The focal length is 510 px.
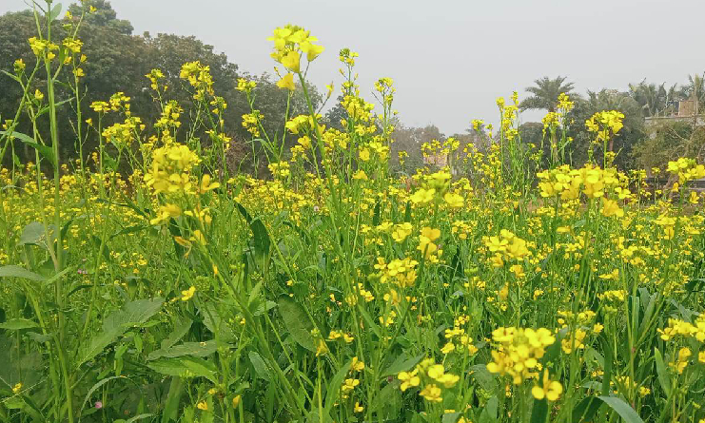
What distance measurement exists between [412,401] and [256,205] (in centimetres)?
261

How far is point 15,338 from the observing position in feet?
5.39

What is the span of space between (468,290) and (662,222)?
632 mm

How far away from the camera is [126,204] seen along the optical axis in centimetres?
174

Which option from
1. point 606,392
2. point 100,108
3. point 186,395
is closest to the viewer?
point 606,392

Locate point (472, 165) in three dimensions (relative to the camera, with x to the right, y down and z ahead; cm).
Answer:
(124, -47, 525)

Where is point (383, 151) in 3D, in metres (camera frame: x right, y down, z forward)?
(0.13, -0.25, 2.14)

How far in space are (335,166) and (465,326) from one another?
1.18 m

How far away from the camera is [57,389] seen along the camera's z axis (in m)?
1.34

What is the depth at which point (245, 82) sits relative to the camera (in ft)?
8.01

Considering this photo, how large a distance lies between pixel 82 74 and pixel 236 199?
75cm

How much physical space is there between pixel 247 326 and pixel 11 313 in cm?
123

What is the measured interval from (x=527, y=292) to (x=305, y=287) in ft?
3.16

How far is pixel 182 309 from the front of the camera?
174cm

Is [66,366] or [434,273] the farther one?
[434,273]

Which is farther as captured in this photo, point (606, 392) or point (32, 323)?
point (32, 323)

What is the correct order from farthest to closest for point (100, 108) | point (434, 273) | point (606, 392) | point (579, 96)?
point (579, 96)
point (100, 108)
point (434, 273)
point (606, 392)

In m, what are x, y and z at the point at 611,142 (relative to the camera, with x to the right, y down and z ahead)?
(12.93, -3.47, 25.41)

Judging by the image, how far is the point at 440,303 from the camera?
1.84m

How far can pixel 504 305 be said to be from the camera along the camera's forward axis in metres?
1.66

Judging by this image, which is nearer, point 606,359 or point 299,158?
point 606,359

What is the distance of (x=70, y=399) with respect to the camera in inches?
50.8

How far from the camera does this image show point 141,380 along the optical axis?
1.66 m
